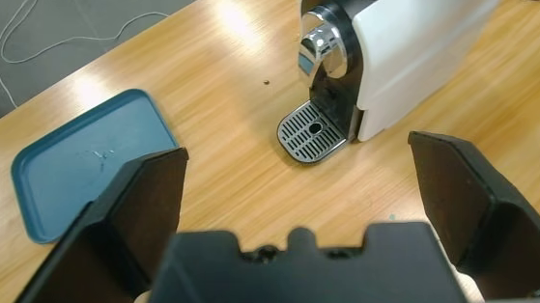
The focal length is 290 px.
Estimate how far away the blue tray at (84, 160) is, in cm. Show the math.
True size ~ 24.5 cm
Edge pixels: (20, 210), (155, 105)
Apparent size = sqrt((155 - 20)**2 + (210 - 105)**2) = 171 px
Depth = focal length * true size / apparent size = 290 * 24.5 / 171 = 41.5 cm
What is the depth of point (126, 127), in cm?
45.3
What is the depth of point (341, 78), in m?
0.300
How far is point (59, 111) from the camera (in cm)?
47.5
